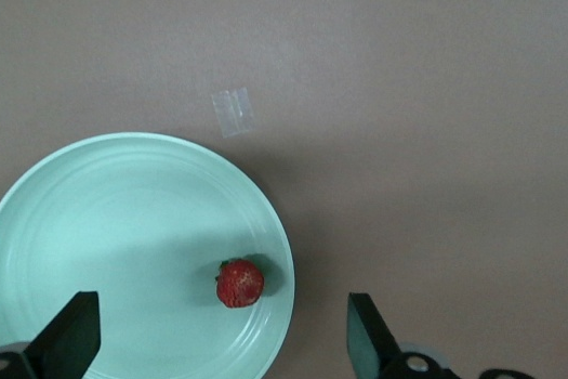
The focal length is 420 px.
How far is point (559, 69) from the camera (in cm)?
28.9
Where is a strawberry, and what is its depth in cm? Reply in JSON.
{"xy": [239, 283], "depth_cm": 26.0}
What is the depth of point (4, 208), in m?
0.255
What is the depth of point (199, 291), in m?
0.286
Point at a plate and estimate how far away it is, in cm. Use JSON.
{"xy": [87, 225], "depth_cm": 28.0}
